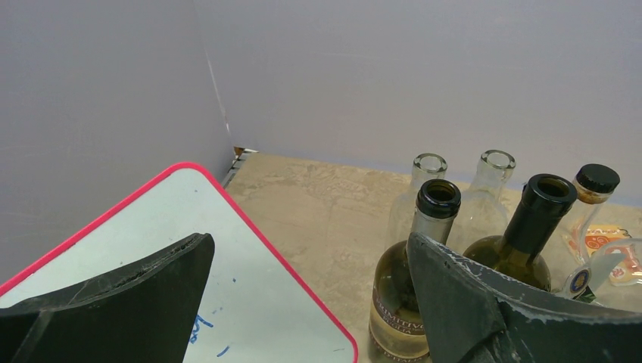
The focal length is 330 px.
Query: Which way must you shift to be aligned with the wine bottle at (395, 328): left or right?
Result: Right
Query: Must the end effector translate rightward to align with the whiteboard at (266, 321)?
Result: Nope
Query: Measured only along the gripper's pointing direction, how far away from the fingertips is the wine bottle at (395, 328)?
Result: ~2.2 cm
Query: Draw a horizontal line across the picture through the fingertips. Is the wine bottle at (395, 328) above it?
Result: Nope
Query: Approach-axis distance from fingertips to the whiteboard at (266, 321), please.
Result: ~3.5 cm
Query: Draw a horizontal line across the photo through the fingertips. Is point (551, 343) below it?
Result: Yep
